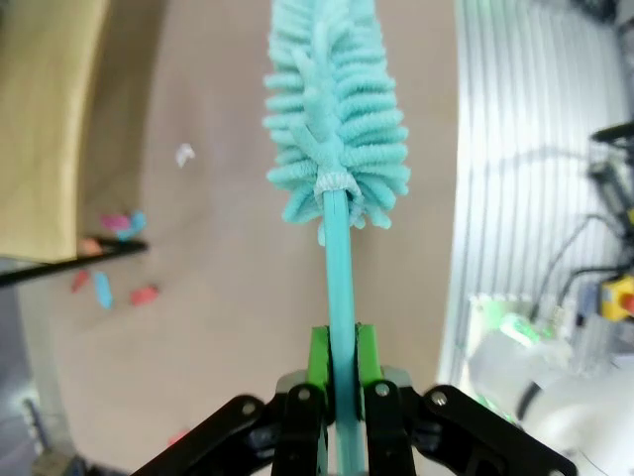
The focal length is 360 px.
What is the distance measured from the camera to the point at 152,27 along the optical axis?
16.12 inches

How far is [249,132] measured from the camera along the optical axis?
42.5 cm

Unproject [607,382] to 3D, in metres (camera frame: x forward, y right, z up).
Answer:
(0.290, 0.325, -0.156)

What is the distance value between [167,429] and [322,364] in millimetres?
477

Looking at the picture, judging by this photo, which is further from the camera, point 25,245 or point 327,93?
point 25,245

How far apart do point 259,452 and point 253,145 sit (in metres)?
0.38

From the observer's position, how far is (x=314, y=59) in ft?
0.48

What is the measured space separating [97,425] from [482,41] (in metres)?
0.96

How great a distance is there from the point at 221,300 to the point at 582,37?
874 millimetres

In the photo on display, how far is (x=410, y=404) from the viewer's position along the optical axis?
9.9 cm

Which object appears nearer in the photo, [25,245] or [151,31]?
[25,245]

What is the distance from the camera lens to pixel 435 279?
1.441ft

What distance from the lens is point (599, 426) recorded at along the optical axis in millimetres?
258

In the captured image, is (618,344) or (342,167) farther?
(618,344)

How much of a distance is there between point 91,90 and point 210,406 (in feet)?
1.39

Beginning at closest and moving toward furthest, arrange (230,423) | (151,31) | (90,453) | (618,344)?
(230,423) → (151,31) → (90,453) → (618,344)

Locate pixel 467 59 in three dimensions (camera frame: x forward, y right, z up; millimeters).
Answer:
(548, 263, 331)

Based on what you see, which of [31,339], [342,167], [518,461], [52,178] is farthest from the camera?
[31,339]

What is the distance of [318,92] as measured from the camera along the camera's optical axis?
5.38 inches

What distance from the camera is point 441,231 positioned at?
17.08 inches

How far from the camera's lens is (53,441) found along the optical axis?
1467 mm

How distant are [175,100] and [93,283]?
281mm

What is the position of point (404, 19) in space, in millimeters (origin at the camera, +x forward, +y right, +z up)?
(406, 113, 300)
